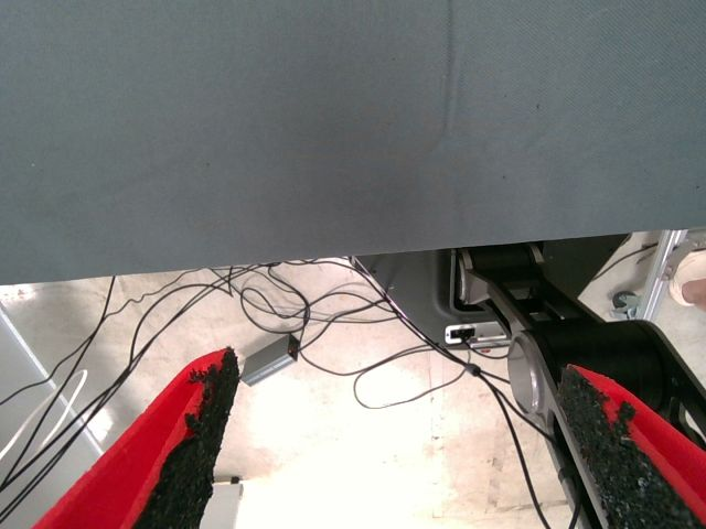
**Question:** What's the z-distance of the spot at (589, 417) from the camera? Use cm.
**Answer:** 8.5 centimeters from the camera.

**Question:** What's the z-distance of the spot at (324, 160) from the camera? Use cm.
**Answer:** 22.5 centimeters from the camera.

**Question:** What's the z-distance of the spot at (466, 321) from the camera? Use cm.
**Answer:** 102.0 centimeters from the camera.

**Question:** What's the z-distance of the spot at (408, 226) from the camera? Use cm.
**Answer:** 24.8 centimeters from the camera.

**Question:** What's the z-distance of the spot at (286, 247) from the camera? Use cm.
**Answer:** 25.2 centimeters from the camera.

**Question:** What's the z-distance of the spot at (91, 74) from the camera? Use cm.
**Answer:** 19.7 centimeters from the camera.

